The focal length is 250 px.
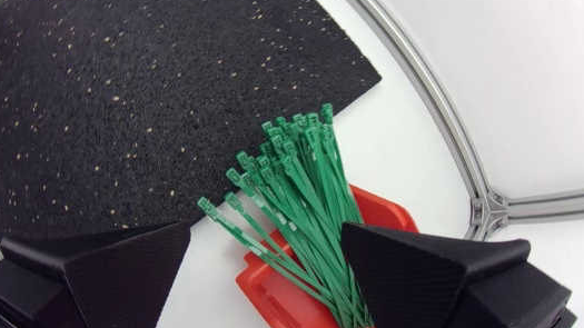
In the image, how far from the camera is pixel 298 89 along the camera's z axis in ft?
1.00

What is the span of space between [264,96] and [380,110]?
185mm

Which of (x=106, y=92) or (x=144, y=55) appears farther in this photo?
(x=144, y=55)

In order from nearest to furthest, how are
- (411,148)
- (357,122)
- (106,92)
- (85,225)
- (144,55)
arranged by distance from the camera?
1. (85,225)
2. (106,92)
3. (144,55)
4. (357,122)
5. (411,148)

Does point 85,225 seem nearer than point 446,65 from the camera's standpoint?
Yes

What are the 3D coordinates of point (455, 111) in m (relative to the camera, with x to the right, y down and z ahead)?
(0.306, -0.095, 0.392)

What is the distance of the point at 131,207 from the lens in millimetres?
220

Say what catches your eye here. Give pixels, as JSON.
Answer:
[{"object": "ties", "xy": [296, 197]}, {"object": "box", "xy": [279, 301]}]

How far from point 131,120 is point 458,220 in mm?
551

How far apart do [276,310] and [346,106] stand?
0.854ft

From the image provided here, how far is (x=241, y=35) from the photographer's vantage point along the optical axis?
291 mm

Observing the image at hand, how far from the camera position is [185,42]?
0.26m

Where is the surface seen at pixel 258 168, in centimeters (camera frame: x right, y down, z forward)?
(-2.6, 0.4, 20.0)

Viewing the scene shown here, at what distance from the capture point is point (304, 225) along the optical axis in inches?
8.34

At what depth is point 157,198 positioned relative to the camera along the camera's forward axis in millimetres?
231

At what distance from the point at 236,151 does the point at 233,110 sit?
47 millimetres

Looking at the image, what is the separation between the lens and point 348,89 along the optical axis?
332 mm

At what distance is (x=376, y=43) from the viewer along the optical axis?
39.1cm
